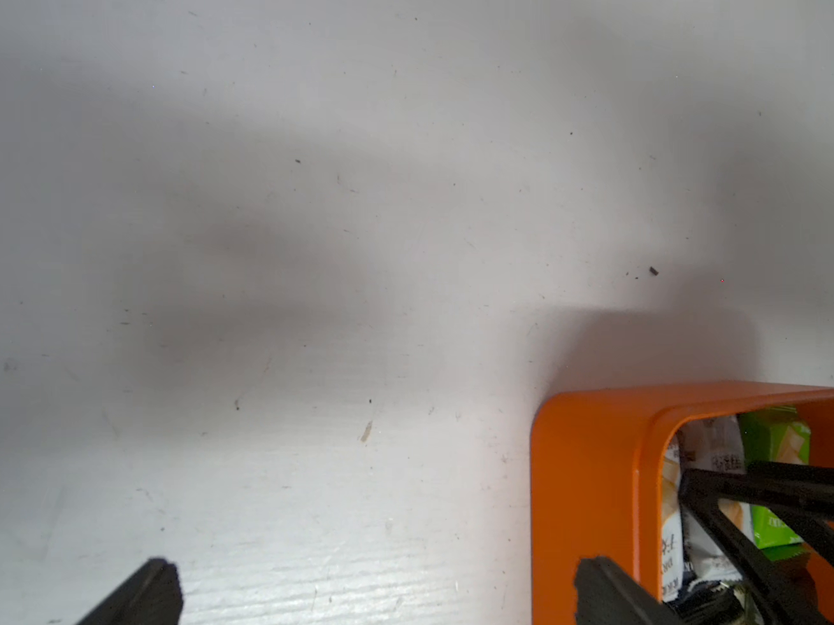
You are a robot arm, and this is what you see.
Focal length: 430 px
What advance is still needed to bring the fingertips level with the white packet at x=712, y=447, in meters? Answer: 0.095m
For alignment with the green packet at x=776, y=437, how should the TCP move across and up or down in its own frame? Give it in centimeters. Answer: 20.6cm right, 5.8cm down
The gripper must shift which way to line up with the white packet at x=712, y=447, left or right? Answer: right
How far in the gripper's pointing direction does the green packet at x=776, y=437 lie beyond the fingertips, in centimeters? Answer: 11.3cm
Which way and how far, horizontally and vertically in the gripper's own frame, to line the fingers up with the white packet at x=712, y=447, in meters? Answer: 0.156m right, 0.048m down
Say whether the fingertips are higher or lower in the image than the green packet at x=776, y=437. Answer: lower
